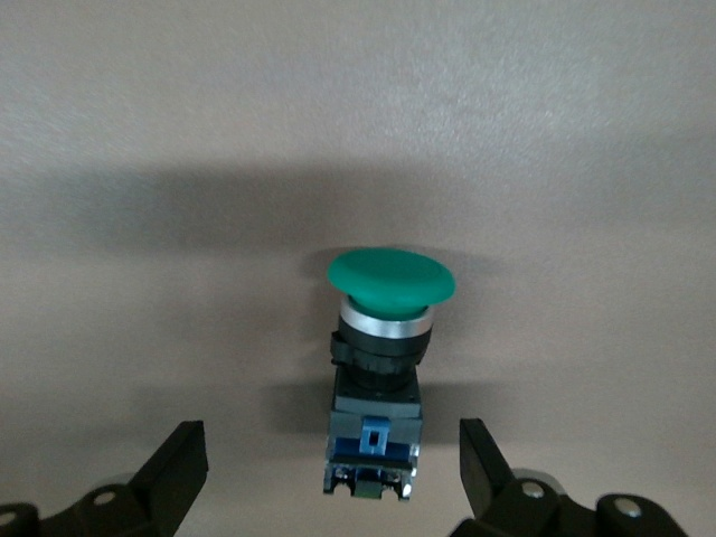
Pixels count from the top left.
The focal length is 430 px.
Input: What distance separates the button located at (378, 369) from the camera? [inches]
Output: 5.2 inches
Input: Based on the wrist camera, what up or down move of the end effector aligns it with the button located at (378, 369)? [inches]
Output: 1.3 inches up
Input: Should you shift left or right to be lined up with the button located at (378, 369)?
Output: right
